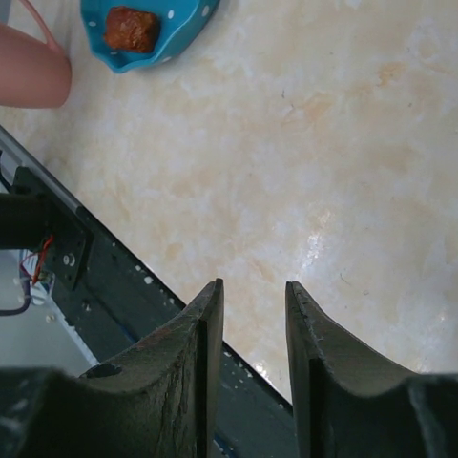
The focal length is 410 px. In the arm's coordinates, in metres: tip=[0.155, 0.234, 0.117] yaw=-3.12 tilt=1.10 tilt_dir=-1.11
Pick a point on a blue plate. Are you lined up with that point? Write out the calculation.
Blue plate: at (176, 21)
Going straight down, the gripper lands at: (378, 278)
Error right in the picture: about -0.156 m
Error up in the picture: about 0.199 m
Picture right, in the arm's axes = (cos(yaw), sin(yaw)) = (cos(-3.12), sin(-3.12)) = (-1.000, -0.022)
Picture up, in the arm's axes = (-sin(yaw), cos(yaw)) = (0.022, -1.000)
Move = error right * picture right + error up * picture up = -0.156 * (-1.000, -0.022) + 0.199 * (0.022, -1.000) = (0.160, -0.196) m
Target = tip + move = (0.155, 0.234) + (0.160, -0.196) = (0.315, 0.038) m
Length of the move = sqrt(0.160^2 + (-0.196)^2) = 0.253 m
Lined up (within 0.02 m)? 0.253 >= 0.02, so no
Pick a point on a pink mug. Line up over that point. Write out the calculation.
Pink mug: at (2, 69)
Going straight down, the gripper lands at: (378, 278)
Error right in the picture: about -0.342 m
Error up in the picture: about 0.192 m
Picture right, in the arm's axes = (cos(yaw), sin(yaw)) = (cos(-3.12), sin(-3.12)) = (-1.000, -0.022)
Picture up, in the arm's axes = (-sin(yaw), cos(yaw)) = (0.022, -1.000)
Move = error right * picture right + error up * picture up = -0.342 * (-1.000, -0.022) + 0.192 * (0.022, -1.000) = (0.346, -0.184) m
Target = tip + move = (0.155, 0.234) + (0.346, -0.184) = (0.501, 0.050) m
Length of the move = sqrt(0.346^2 + (-0.184)^2) = 0.392 m
Lined up before the move (within 0.02 m)? 0.392 >= 0.02, so no
